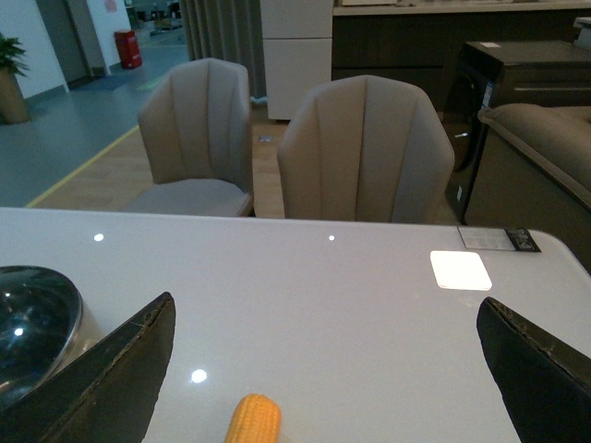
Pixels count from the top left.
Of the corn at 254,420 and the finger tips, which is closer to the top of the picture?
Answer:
The finger tips are nearer the top of the picture than the corn at 254,420.
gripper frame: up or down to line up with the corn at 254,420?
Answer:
To aim directly at the corn at 254,420, the end effector must shift, in its own frame, down.
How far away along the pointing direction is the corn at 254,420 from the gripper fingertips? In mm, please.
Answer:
Along where the gripper points, the separation between its tips and the corn at 254,420 is 152 mm.
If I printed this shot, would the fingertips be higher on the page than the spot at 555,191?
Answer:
No.
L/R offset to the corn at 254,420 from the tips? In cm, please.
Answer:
Measured sideways from the fingers, the position of the corn at 254,420 is 5.1 cm left.
